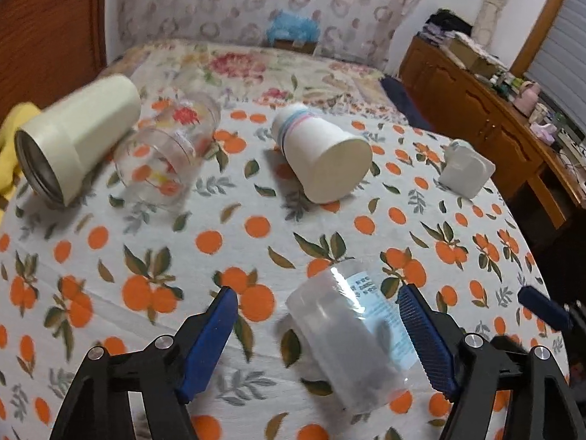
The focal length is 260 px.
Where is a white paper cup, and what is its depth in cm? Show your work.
Pixel: (330, 160)
Edges: (289, 165), (349, 132)
Size in pixels = √((349 - 289)² + (165 - 132)²) = 68 px
True size ≈ 5.7 cm
Depth = focal length · true size / size in pixels = 260 · 5.7 / 68 = 21.8 cm
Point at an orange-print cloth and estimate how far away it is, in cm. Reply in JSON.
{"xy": [113, 272], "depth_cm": 14.7}
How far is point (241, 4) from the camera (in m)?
1.327
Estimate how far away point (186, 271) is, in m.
0.168
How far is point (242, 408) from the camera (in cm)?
12.5
